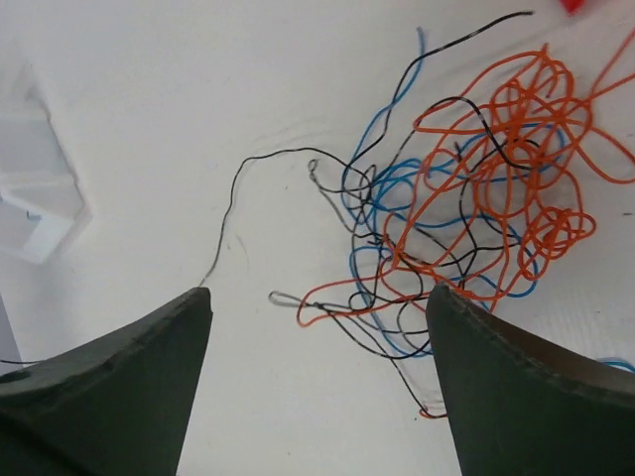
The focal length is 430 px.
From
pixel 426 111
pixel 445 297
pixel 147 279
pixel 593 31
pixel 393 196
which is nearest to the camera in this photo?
pixel 445 297

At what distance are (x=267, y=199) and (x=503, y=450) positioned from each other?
28.0 centimetres

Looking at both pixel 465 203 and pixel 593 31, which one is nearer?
pixel 593 31

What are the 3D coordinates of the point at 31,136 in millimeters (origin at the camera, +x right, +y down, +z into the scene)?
(-333, -118, 500)

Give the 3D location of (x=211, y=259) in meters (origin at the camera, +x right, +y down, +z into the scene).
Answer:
(-0.097, 0.020, 0.397)

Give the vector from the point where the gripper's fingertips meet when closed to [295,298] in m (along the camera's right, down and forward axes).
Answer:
(-0.019, 0.030, 0.197)

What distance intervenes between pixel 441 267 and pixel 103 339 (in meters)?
0.216

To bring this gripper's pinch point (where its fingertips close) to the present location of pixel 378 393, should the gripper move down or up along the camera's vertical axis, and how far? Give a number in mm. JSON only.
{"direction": "down", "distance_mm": 96}

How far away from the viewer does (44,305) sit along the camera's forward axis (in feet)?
2.098

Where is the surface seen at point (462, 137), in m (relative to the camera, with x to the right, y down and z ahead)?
(0.085, -0.059, 0.249)

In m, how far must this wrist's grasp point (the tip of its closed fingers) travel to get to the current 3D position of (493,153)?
0.149

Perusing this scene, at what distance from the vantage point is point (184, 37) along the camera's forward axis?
368 millimetres

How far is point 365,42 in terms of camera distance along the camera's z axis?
0.896ft

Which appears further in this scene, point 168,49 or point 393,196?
point 168,49

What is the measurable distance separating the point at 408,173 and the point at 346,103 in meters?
0.065

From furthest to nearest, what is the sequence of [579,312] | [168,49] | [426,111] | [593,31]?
[168,49] > [426,111] > [579,312] > [593,31]

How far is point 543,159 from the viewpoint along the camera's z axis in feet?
0.740

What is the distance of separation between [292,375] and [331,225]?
0.456 ft

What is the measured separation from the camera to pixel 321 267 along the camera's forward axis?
325 mm

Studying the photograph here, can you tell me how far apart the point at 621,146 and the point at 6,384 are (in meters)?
0.251

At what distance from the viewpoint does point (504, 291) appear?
249 mm

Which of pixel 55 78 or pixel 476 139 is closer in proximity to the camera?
pixel 476 139

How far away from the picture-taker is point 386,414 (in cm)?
31.4

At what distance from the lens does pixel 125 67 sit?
1.388 feet

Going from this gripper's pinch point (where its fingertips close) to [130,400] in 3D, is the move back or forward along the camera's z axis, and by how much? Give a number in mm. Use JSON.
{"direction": "back", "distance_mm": 63}

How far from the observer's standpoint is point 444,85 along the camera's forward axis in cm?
25.0

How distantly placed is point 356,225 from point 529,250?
0.112 meters
